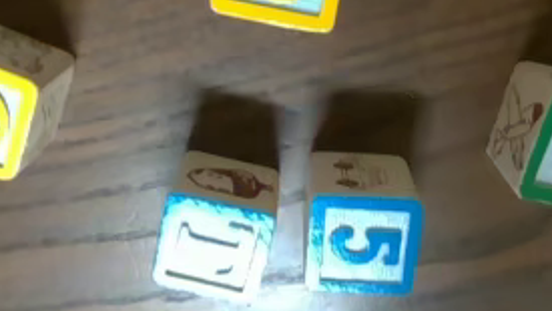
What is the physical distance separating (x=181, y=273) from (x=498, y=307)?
10.9 centimetres

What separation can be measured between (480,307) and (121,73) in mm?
139

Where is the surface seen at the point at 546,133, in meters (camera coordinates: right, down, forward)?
(0.068, -0.006, 0.163)

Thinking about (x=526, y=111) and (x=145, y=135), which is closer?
(x=526, y=111)

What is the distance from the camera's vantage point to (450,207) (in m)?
0.204

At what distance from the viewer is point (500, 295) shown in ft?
0.709

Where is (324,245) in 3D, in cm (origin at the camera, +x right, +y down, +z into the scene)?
(1.3, 2.4, 17.6)

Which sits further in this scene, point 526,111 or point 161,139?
point 161,139

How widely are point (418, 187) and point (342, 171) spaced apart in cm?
3.2

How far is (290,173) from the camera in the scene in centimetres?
20.1

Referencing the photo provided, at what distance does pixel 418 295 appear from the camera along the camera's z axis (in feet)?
0.713

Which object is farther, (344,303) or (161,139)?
(344,303)

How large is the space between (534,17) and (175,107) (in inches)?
4.17

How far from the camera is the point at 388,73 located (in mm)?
189

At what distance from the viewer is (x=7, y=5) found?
0.607 feet

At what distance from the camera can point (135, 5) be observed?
0.603 ft

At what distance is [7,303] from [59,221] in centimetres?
4.0

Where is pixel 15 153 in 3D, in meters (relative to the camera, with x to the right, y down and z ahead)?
(-0.068, -0.001, 0.169)

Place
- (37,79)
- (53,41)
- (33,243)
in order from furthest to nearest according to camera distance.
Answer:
1. (33,243)
2. (53,41)
3. (37,79)

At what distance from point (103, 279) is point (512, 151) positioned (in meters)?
0.136

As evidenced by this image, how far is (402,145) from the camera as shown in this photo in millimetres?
197

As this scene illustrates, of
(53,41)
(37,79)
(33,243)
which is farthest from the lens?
(33,243)

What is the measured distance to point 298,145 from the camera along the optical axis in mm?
198
